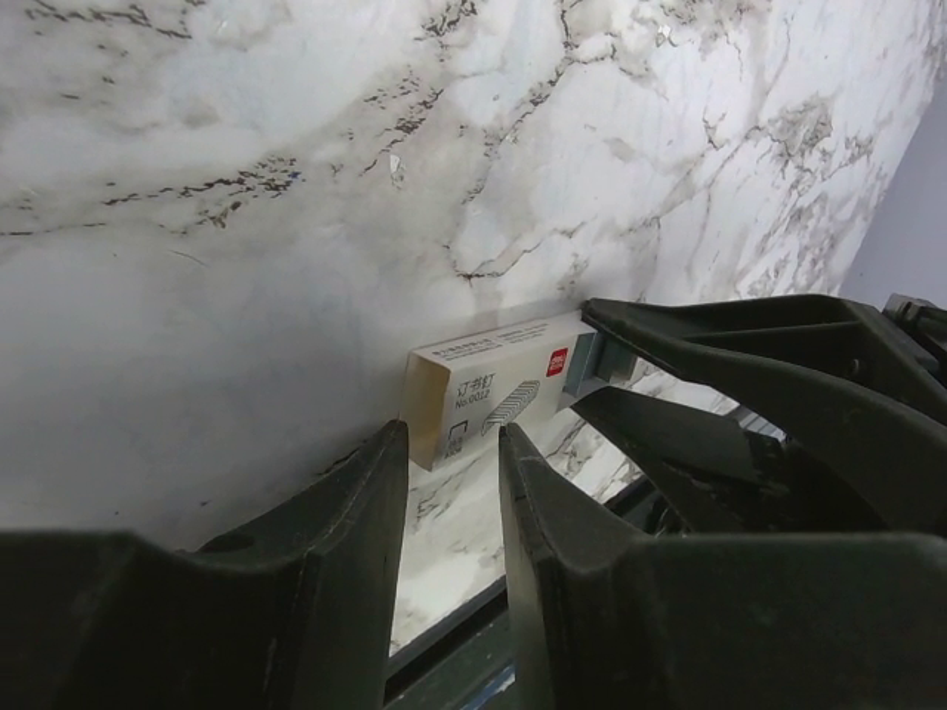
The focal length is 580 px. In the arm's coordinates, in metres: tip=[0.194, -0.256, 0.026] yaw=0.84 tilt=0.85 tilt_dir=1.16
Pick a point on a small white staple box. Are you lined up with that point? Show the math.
Small white staple box: pixel (475, 383)
Going straight down, the gripper lands at: (452, 435)
Gap right in the picture ≈ 0.008 m
Gap up in the picture ≈ 0.012 m
Picture right, in the arm's axes = (cos(yaw), sin(yaw)) = (cos(0.84), sin(0.84)) = (0.667, 0.745)
Picture up, in the arm's axes = (-sin(yaw), cos(yaw)) = (-0.745, 0.667)
Move = gap right × picture right + gap up × picture up = 0.008 × (0.667, 0.745) + 0.012 × (-0.745, 0.667) = (-0.004, 0.014) m
Target = tip + move = (0.194, -0.256) + (-0.004, 0.014) = (0.190, -0.242) m
Length of the move = √((-0.004)² + 0.014²) = 0.015 m
Lined up (within 0.02 m)? 0.015 < 0.02, so yes
